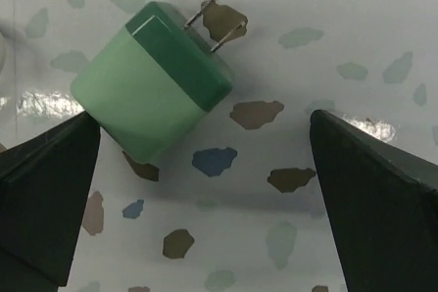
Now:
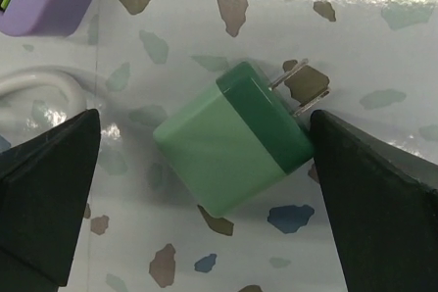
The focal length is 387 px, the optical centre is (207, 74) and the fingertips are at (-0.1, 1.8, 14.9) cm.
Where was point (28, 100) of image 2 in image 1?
out of view
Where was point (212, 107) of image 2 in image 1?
[124, 51]
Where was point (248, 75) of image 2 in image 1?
[155, 16]
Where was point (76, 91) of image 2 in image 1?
out of view
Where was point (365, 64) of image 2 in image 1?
[283, 1]
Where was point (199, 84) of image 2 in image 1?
[116, 28]
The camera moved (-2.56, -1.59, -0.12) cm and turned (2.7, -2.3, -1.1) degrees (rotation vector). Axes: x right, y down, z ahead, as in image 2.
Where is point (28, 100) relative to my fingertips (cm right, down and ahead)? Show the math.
Same point in image 1: out of view, so can't triangulate
Depth by eye ~ 16.8 cm
Right of the camera = (x - centre x) * depth / focal length = (28 - 207) * 16.8 / 387 = -7.8 cm
Down from the camera = (y - centre y) * depth / focal length = (100 - 74) * 16.8 / 387 = 1.1 cm
Offset = (right, down, depth) - fingertips = (-7.8, 1.1, 16.8) - (-0.1, 1.8, 14.9) = (-7.7, -0.7, 1.9) cm
Would the fingertips close on that exact spot? no
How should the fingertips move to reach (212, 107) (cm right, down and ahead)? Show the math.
Same point in image 1: (124, 51)
Lens distortion: small
Without the rotation = (124, 51) rotated by (-2.7, 2.3, 1.1) degrees = (141, 68)
Shift in x = 141 - 212 = -71 px
Pixels from centre = 141 - 207 = -66 px
Depth = (focal length * move right - pixels from centre * move ahead) / shift = (387 * (-2.56) - (-66) * (-0.12)) / (-71) = (-990.72 - 7.92) / (-71) = -998.64 / (-71) = 14.1 cm
Right of the camera = (x - centre x) * depth / focal length = (212 - 207) * 14.1 / 387 = 0.2 cm
Down from the camera = (y - centre y) * depth / focal length = (107 - 74) * 14.1 / 387 = 1.2 cm
Offset = (right, down, depth) - fingertips = (0.2, 1.2, 14.1) - (-0.1, 1.8, 14.9) = (0.3, -0.6, -0.8) cm
Would the fingertips close on that exact spot? maybe
